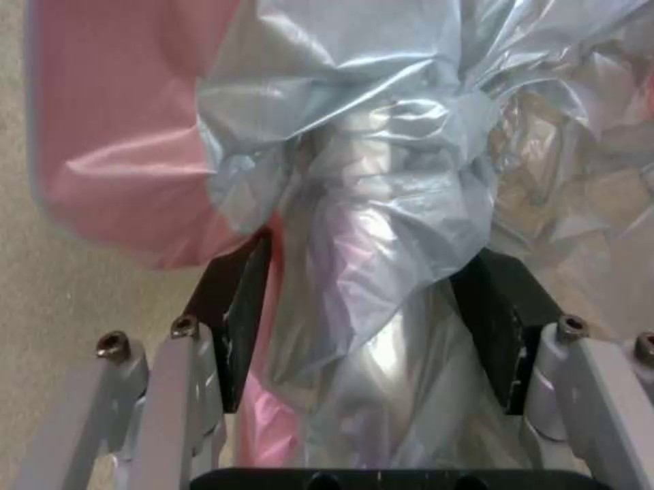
the surface at (47, 373) distance to camera: 29 centimeters
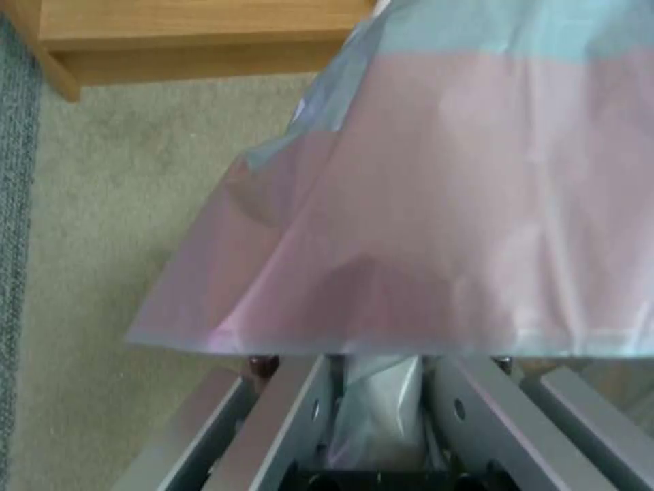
the surface at (55, 417) distance to camera: 32 centimeters
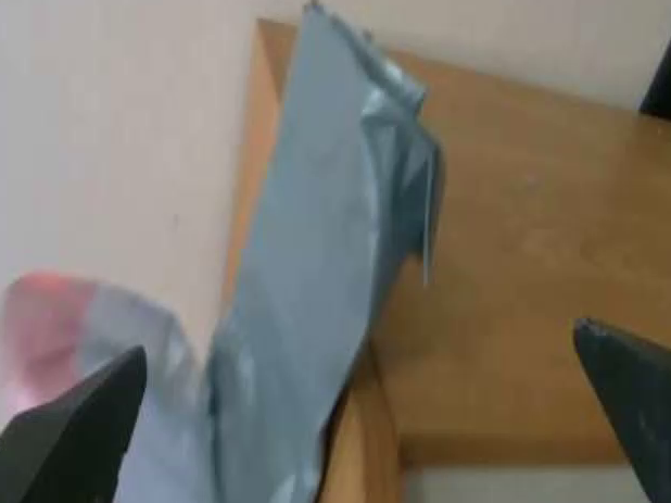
the bag at (330, 227) distance to camera: 17 centimeters
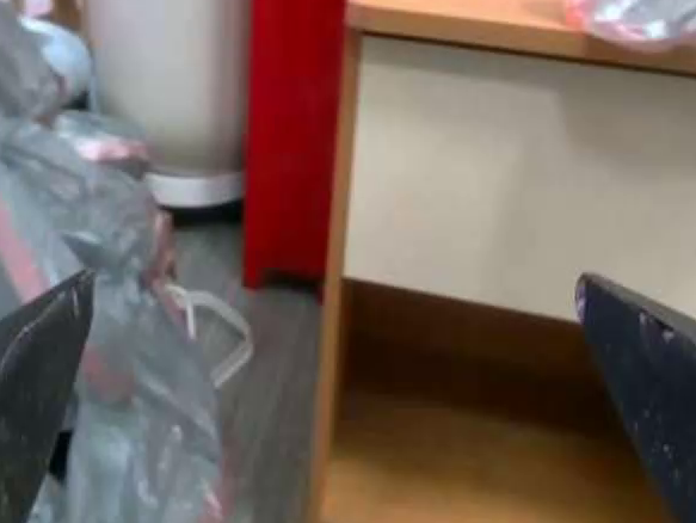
the table at (472, 28) distance to camera: 40 centimeters
